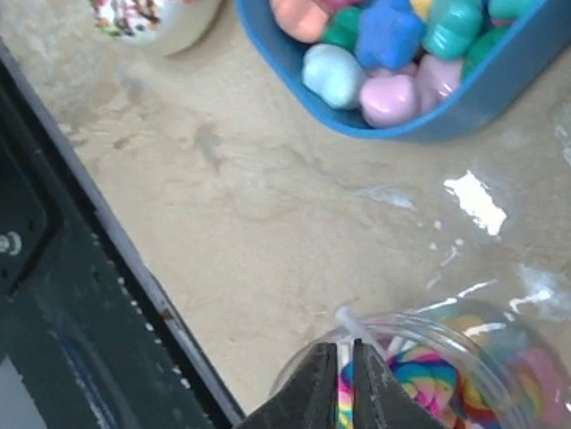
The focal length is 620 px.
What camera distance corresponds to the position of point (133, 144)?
1.030ft

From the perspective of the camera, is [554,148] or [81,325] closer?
[554,148]

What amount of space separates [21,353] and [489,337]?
0.930 feet

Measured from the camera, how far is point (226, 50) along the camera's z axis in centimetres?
27.4

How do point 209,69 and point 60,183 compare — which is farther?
point 60,183

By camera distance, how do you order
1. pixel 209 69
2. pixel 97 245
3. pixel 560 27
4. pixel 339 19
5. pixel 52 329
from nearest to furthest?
pixel 560 27 → pixel 339 19 → pixel 209 69 → pixel 97 245 → pixel 52 329

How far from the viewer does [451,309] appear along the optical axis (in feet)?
0.69

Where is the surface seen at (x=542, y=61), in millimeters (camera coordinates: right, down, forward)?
(75, -45, 178)

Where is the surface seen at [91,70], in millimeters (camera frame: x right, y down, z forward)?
(-98, -72, 333)

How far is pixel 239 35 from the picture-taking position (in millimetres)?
269

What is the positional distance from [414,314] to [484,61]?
0.10 m

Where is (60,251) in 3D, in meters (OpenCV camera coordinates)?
(-0.122, 0.021, 0.347)

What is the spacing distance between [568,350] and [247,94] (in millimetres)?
163

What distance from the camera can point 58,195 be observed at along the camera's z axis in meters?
0.35

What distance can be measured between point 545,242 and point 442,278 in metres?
0.04

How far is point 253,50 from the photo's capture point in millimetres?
265

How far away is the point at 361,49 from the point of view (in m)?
0.20

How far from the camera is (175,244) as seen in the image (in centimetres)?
29.7

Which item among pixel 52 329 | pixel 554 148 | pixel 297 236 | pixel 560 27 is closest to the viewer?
pixel 560 27

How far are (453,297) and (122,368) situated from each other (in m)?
0.18

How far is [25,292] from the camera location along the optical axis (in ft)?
1.20

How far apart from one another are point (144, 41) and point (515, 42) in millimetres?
164
